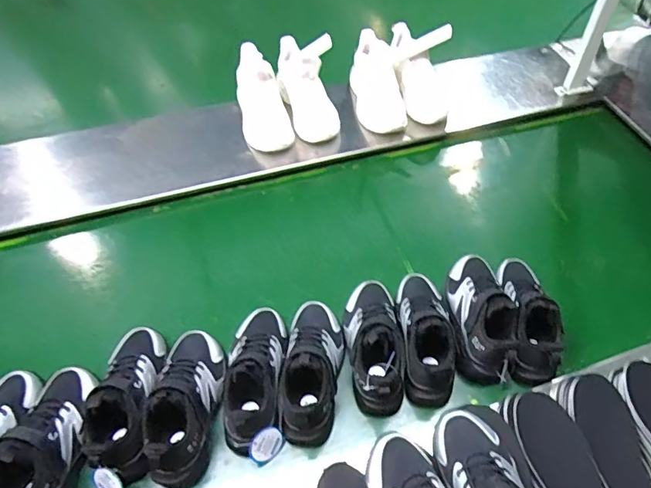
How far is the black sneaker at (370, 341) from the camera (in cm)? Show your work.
Edges: (364, 281), (386, 416)
True size parallel to the image plane ≈ 20.2 cm
Size in the image = √((386 − 364)² + (416 − 281)²) = 137 px
Focal length ≈ 470 px
Depth = focal length × true size / size in the image = 470 × 20.2 / 137 = 69.3 cm
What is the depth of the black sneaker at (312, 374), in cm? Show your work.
Edges: (322, 302), (298, 446)
True size parallel to the image plane ≈ 20.6 cm
Size in the image = √((322 − 298)² + (446 − 302)²) = 146 px
Depth = focal length × true size / size in the image = 470 × 20.6 / 146 = 66.3 cm
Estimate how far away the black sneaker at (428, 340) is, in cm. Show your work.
Edges: (419, 274), (434, 407)
True size parallel to the image plane ≈ 20.1 cm
Size in the image = √((434 − 419)² + (407 − 274)²) = 134 px
Depth = focal length × true size / size in the image = 470 × 20.1 / 134 = 70.5 cm
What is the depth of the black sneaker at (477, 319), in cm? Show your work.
Edges: (472, 254), (494, 384)
True size parallel to the image plane ≈ 20.2 cm
Size in the image = √((494 − 472)² + (384 − 254)²) = 132 px
Depth = focal length × true size / size in the image = 470 × 20.2 / 132 = 71.9 cm
